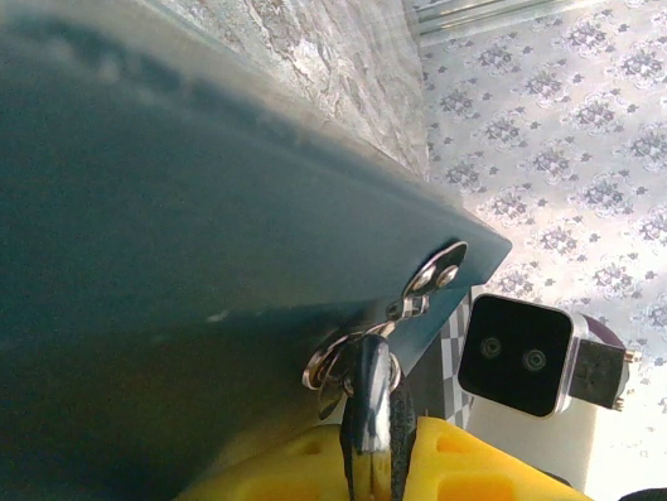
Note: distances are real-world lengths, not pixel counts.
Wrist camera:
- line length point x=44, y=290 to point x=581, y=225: 73.5cm
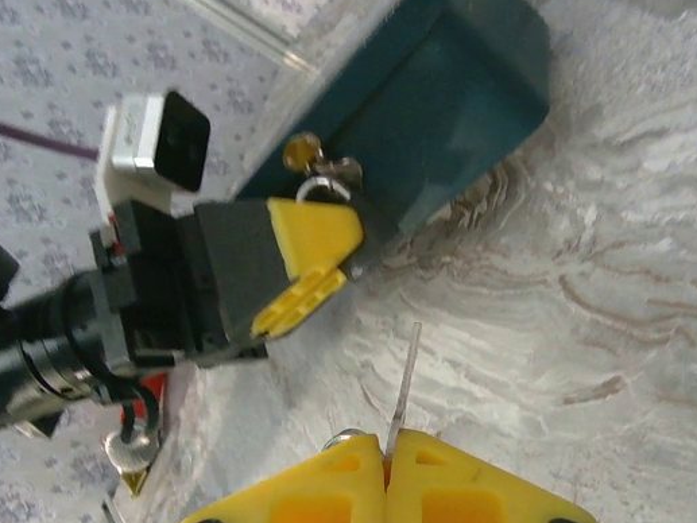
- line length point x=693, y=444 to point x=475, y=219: 15.0cm
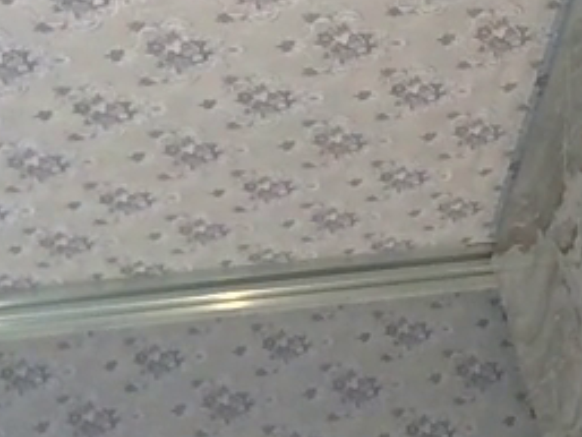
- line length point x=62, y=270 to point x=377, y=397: 34.0cm
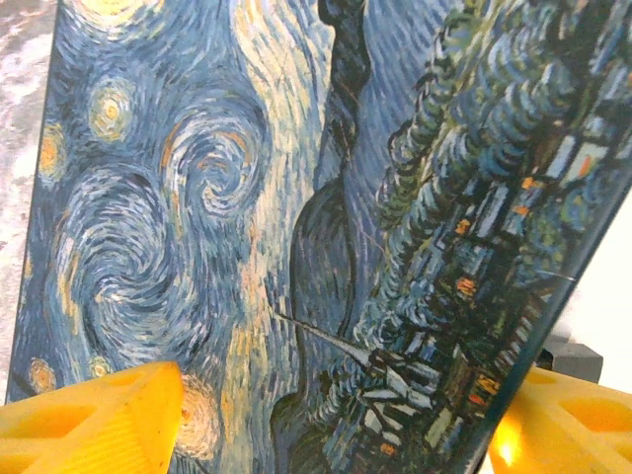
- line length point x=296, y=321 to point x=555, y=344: 9.8cm
